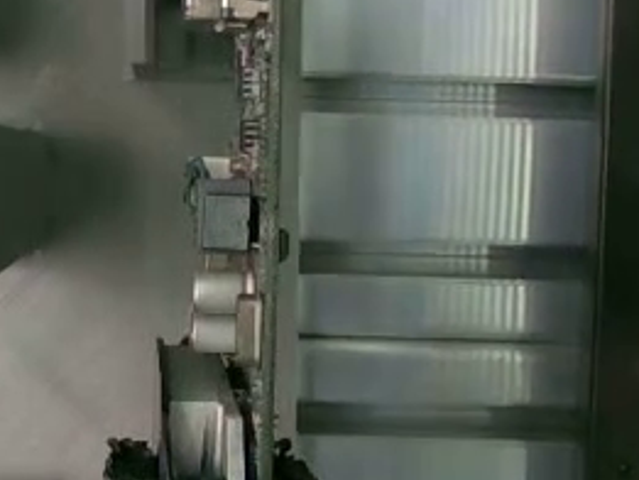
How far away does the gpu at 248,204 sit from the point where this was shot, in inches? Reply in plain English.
The distance between the lens and the gpu at 248,204 is 5.5 in.
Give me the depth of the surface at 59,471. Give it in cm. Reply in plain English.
The surface at 59,471 is at a depth of 22.9 cm.
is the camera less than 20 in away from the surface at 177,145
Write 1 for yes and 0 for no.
1
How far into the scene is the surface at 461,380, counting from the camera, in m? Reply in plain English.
The z-distance from the camera to the surface at 461,380 is 0.249 m.
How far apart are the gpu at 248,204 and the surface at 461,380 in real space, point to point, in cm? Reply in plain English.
distance from the gpu at 248,204 to the surface at 461,380 is roughly 12.3 cm
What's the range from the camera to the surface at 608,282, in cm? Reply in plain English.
The estimated depth of the surface at 608,282 from the camera is 23.4 cm.
